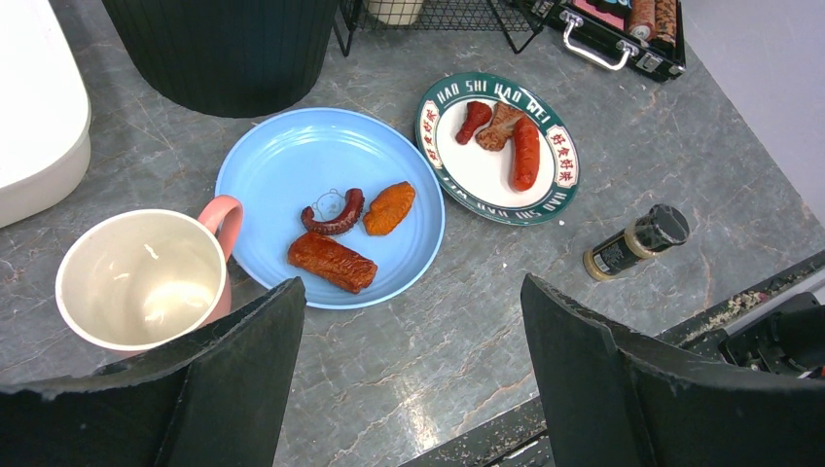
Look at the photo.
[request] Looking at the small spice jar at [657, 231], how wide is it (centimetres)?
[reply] 3.5
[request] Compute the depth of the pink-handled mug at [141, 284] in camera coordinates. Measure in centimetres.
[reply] 28.6
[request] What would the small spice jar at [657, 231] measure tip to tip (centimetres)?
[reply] 10.9
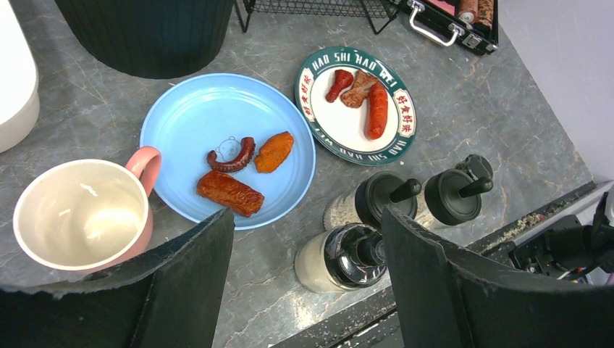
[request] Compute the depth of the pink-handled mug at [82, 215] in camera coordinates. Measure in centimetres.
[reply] 28.2
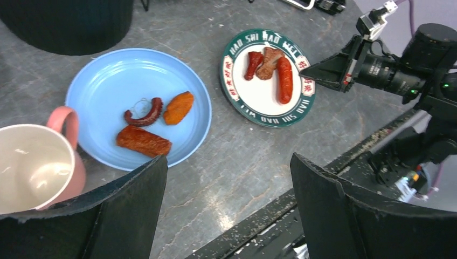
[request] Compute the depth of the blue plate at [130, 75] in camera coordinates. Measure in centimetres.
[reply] 36.9
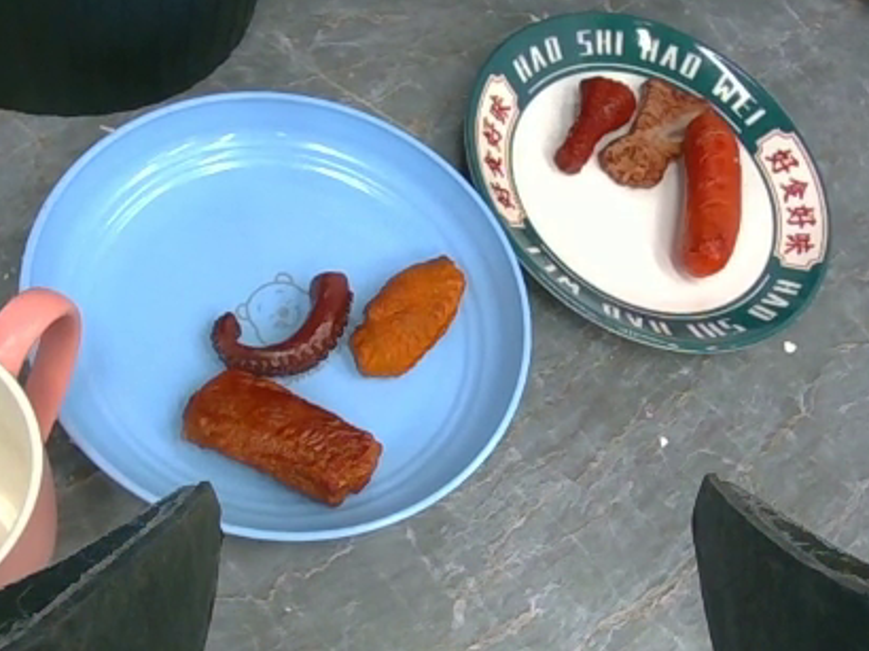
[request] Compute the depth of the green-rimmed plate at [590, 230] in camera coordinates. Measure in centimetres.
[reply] 45.0
